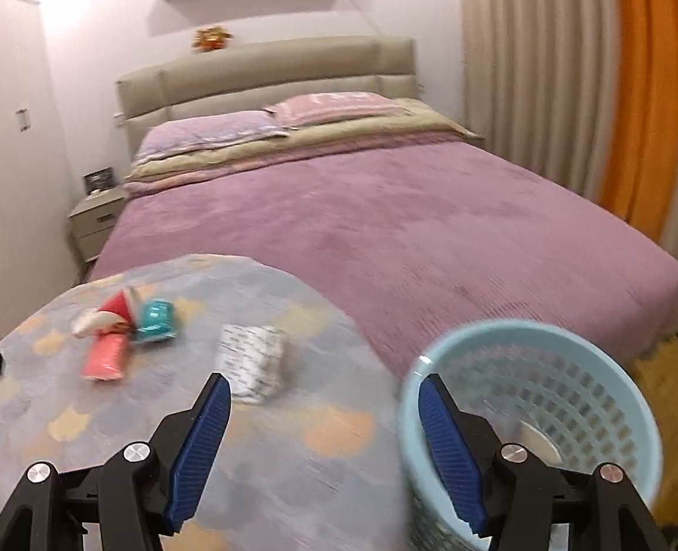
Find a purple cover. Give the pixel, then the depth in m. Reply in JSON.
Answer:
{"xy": [387, 206], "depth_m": 1.075}

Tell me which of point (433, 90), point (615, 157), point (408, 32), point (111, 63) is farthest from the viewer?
point (433, 90)

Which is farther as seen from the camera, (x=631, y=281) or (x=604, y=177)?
(x=604, y=177)

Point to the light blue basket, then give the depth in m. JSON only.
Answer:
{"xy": [580, 377], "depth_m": 0.341}

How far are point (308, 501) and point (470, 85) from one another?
9.039ft

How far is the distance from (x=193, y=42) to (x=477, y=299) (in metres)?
2.174

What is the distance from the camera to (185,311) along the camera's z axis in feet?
1.302

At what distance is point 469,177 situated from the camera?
1.296m

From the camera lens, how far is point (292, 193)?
122.3 cm

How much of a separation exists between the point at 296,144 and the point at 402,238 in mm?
898

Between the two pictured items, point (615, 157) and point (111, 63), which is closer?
point (615, 157)

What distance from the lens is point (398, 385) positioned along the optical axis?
307 mm

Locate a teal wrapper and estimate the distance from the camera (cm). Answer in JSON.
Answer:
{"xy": [157, 320], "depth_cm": 34.8}

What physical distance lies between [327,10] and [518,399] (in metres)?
2.431

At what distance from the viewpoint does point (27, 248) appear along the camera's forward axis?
4.212 ft

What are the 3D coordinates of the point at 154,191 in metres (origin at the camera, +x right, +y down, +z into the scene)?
(-0.805, -0.376, 1.406)

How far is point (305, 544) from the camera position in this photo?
0.191 meters

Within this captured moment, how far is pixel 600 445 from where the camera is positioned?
0.301 m

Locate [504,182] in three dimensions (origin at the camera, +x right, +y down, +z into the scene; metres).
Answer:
(0.636, -0.365, 1.255)

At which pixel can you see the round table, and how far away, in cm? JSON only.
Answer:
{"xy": [270, 476], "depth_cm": 23.5}

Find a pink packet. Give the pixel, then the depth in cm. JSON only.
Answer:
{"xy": [105, 359], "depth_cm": 30.7}

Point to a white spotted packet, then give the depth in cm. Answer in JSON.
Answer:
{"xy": [251, 361], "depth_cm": 31.2}

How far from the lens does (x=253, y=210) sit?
1.128 metres
